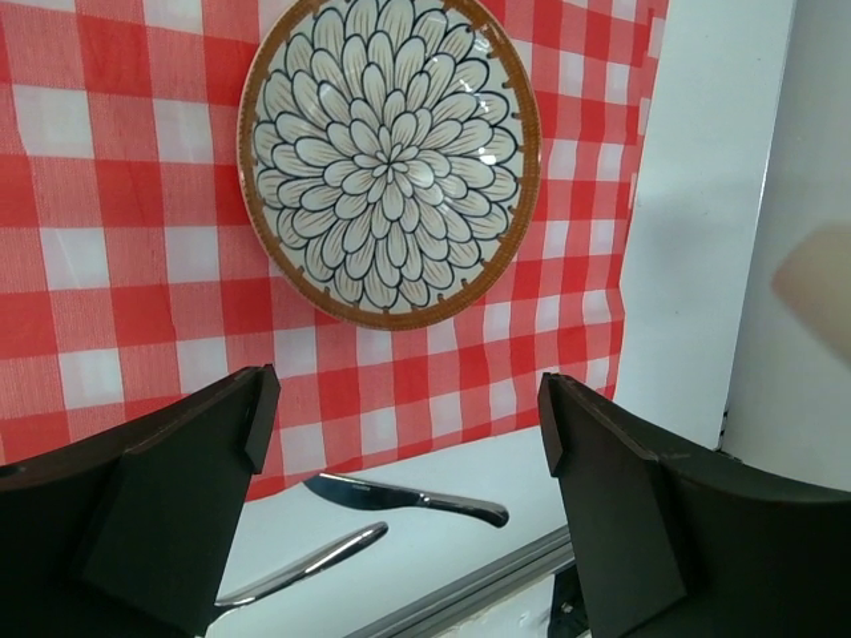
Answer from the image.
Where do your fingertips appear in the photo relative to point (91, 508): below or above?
above
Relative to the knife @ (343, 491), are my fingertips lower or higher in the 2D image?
higher
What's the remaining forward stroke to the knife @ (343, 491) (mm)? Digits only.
66
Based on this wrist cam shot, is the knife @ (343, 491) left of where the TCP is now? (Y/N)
Y
